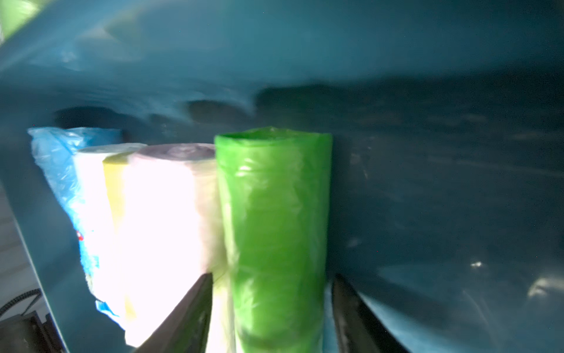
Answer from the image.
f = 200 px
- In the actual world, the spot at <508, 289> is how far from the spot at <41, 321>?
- 0.501 m
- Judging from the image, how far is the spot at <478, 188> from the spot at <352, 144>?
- 0.042 m
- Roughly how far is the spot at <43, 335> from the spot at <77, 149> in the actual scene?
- 0.325 m
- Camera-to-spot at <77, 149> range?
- 0.144 m
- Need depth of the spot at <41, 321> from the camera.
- 0.289 m
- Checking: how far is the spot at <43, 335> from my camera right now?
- 0.281 m
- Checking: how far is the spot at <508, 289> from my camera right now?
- 0.068 m
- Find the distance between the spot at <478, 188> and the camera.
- 0.065 m
